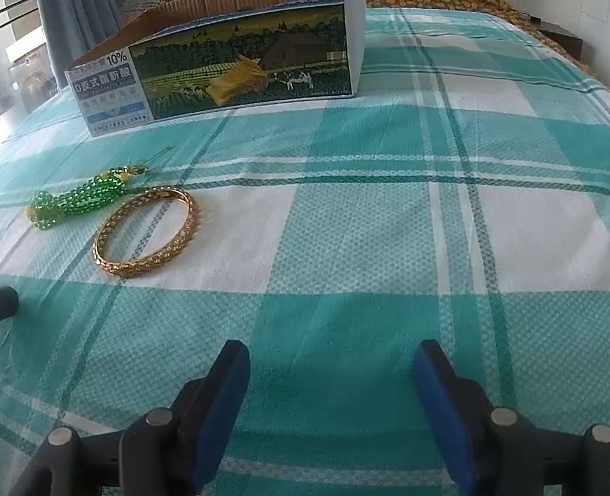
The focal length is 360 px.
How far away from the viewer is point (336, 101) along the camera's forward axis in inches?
10.76

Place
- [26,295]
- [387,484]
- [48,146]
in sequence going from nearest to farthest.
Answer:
[387,484]
[26,295]
[48,146]

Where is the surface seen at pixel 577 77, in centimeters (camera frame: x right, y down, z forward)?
(30.1, -19.5, 28.1)

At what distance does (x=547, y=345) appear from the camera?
112 mm

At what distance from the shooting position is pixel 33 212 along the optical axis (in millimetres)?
208

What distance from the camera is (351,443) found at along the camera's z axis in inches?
4.07

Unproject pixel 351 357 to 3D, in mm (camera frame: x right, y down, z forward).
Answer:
(17, 40, 125)

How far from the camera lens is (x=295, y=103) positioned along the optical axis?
0.924 feet

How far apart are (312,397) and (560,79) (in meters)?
0.397

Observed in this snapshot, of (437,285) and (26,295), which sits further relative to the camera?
(26,295)

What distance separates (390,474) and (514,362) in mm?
61

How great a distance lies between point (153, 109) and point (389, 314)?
0.283 metres

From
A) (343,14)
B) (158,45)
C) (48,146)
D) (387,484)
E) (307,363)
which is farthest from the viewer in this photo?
(48,146)

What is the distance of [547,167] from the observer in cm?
18.5

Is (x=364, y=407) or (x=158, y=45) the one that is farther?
(x=158, y=45)

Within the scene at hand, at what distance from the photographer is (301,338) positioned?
0.134 meters

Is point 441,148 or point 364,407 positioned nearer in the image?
point 364,407

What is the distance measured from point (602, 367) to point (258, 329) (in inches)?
5.57

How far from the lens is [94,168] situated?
265mm

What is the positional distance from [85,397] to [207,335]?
0.212 ft

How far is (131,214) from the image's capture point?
0.208 meters

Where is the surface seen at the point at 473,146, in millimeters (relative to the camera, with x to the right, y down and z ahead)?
(108, -66, 207)
